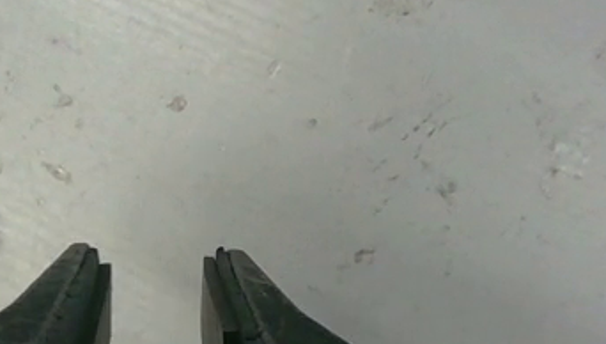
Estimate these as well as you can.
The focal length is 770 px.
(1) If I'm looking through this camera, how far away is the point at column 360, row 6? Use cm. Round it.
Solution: 25 cm
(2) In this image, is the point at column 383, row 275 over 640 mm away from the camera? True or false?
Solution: false
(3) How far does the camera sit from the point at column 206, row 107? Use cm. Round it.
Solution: 25 cm
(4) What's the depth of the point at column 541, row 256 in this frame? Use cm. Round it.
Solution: 26 cm
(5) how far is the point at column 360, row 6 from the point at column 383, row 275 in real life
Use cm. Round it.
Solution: 9 cm
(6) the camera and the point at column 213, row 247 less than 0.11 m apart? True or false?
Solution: false
